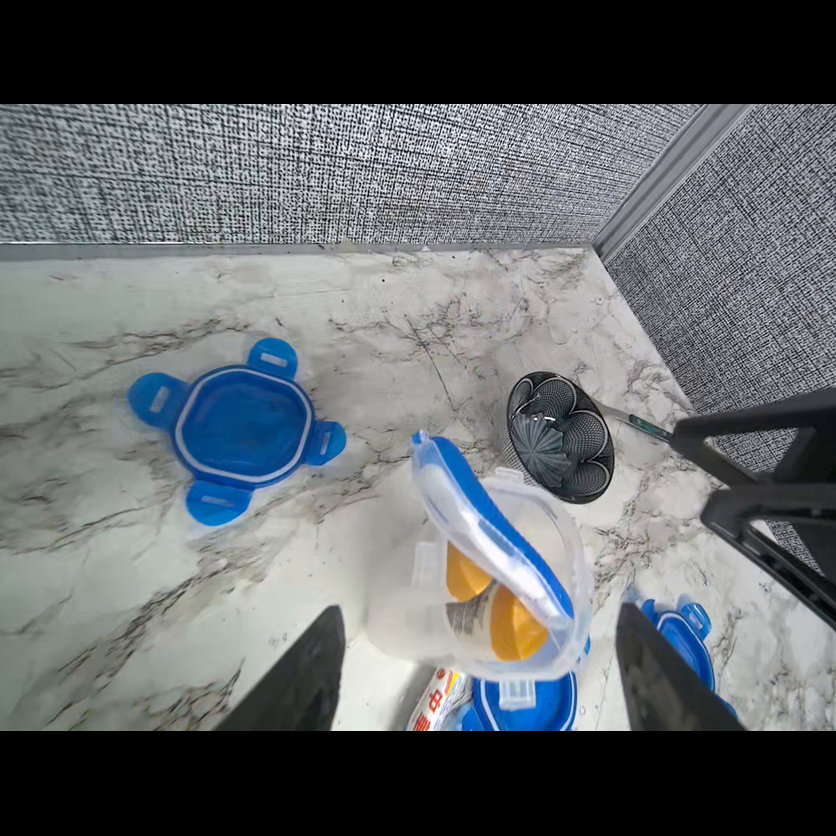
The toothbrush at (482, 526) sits 5.0 cm from the gripper's fingertips.
